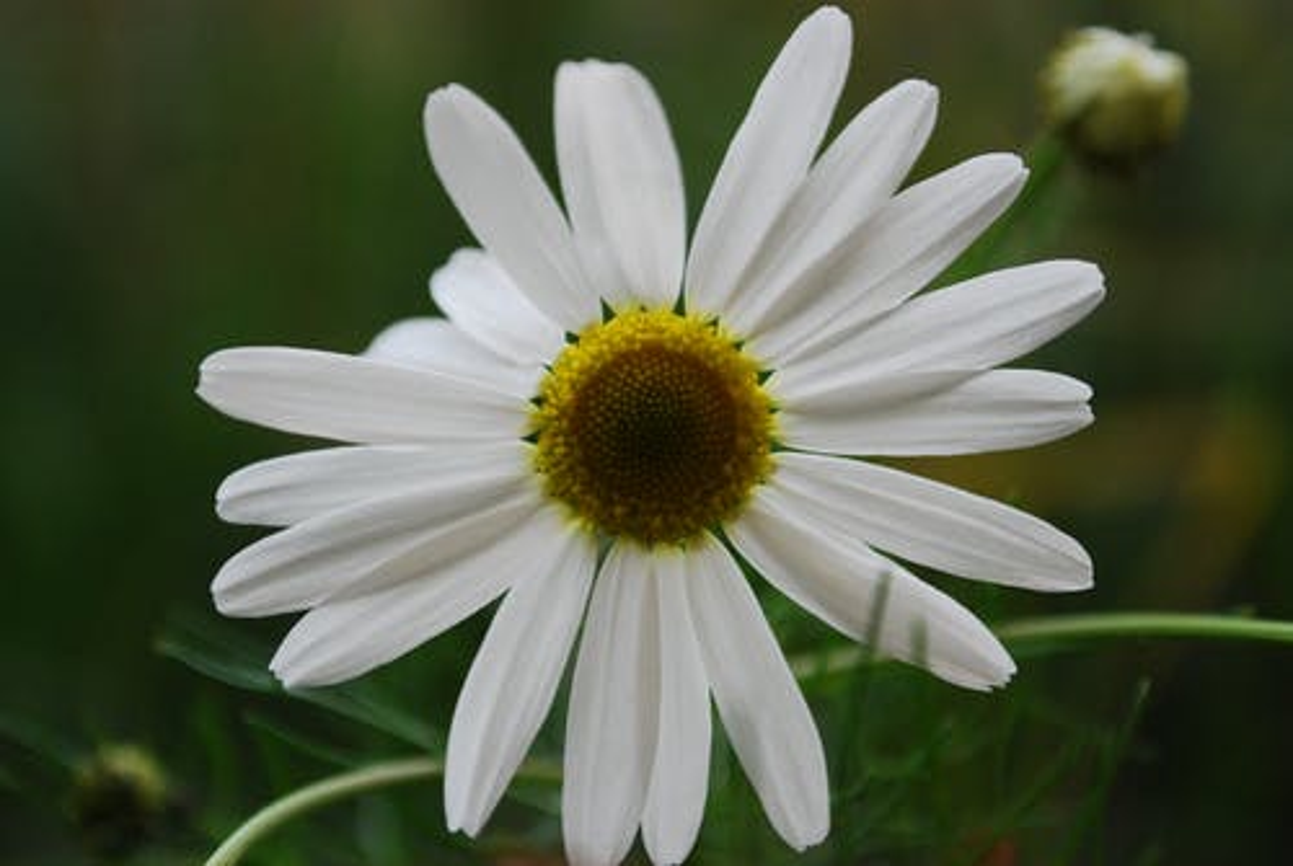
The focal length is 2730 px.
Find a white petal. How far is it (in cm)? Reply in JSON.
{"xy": [965, 324], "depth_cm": 12.9}
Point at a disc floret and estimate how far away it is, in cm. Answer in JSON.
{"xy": [652, 427], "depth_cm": 14.2}
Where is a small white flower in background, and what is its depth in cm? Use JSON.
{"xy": [1115, 94], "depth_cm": 15.1}
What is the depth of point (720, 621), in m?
0.13
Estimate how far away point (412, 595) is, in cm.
13.1
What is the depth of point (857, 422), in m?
0.13
